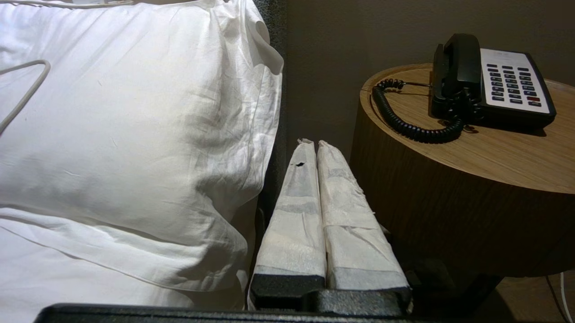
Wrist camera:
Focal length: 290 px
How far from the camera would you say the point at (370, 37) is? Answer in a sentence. The camera is separated from the point at (370, 37) by 0.687 m.
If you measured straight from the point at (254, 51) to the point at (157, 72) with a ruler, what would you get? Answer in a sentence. In the real scene, the point at (254, 51) and the point at (157, 72) are separated by 0.151 m, point to point.
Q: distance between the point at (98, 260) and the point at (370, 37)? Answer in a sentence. The point at (98, 260) and the point at (370, 37) are 0.682 m apart.
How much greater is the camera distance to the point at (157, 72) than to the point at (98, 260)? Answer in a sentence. With the point at (98, 260) set to zero depth, the point at (157, 72) sits at 0.095 m.
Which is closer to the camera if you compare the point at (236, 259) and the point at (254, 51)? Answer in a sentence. Weighing the point at (236, 259) against the point at (254, 51) for camera distance, the nearer is the point at (236, 259).
